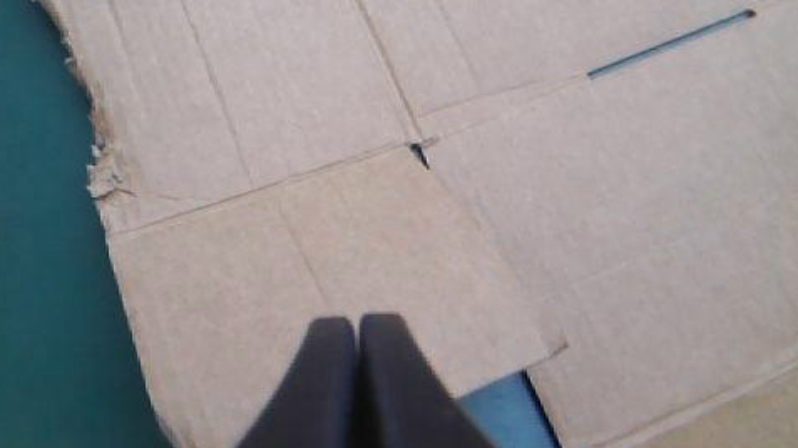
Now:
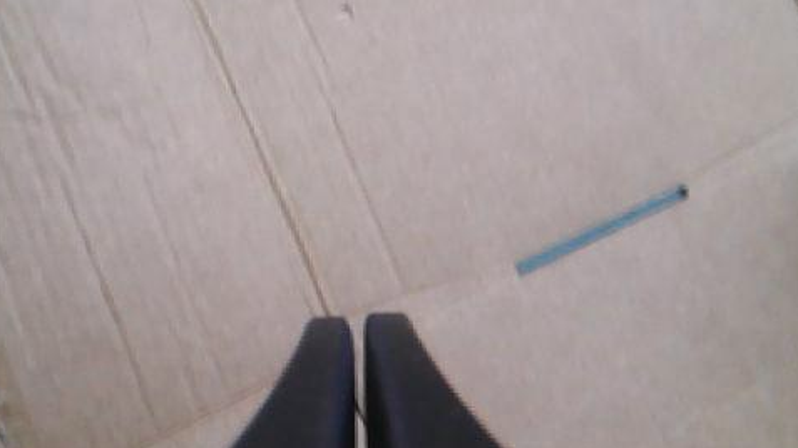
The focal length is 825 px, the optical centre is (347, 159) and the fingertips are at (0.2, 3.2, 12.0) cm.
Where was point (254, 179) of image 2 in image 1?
out of view
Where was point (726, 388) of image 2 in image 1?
out of view
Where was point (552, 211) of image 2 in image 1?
[622, 28]
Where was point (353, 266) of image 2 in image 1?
[432, 71]
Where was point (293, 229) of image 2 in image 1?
[377, 39]
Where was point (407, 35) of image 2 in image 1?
out of view
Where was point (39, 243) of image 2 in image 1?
[156, 34]
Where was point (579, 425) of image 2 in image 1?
[654, 203]
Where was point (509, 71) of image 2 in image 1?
out of view
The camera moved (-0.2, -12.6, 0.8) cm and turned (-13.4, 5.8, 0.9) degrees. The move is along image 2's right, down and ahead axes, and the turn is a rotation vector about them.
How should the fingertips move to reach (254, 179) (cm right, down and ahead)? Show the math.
In image 1: out of view, so can't triangulate
Depth by eye: about 25.2 cm
Right of the camera = (x - centre x) * depth / focal length = (254 - 347) * 25.2 / 825 = -2.8 cm
Down from the camera = (y - centre y) * depth / focal length = (179 - 159) * 25.2 / 825 = 0.6 cm
From the fingertips = (right, down, depth) - fingertips = (-2.8, 0.6, 25.2) - (0.2, 3.2, 12.0) = (-3.0, -2.6, 13.2) cm
Between the fingers? no
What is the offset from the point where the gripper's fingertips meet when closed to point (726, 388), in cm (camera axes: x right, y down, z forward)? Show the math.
In image 1: out of view, so can't triangulate
Depth by eye: about 25.5 cm
Right of the camera = (x - centre x) * depth / focal length = (726 - 347) * 25.5 / 825 = 11.7 cm
Down from the camera = (y - centre y) * depth / focal length = (388 - 159) * 25.5 / 825 = 7.1 cm
From the fingertips = (right, down, depth) - fingertips = (11.7, 7.1, 25.5) - (0.2, 3.2, 12.0) = (11.5, 3.9, 13.5) cm
Between the fingers? no
